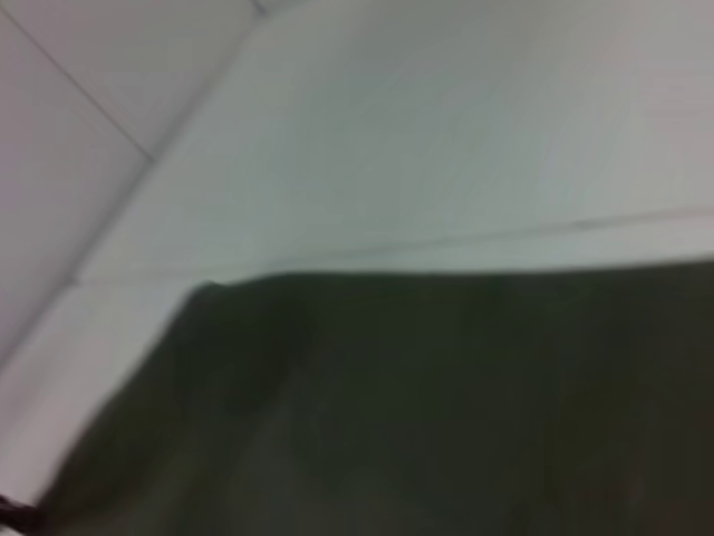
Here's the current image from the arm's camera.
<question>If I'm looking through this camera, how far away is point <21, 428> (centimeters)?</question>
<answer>Roughly 71.8 cm from the viewpoint.</answer>
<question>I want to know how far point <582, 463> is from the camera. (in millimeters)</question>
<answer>345 mm or so.</answer>
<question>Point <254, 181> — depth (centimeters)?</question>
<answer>Its depth is about 78.6 cm.</answer>
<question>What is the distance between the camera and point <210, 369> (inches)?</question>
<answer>Somewhere near 23.0 in.</answer>
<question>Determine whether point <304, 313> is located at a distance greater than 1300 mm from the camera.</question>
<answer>No.</answer>
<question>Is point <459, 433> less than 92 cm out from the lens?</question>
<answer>Yes.</answer>
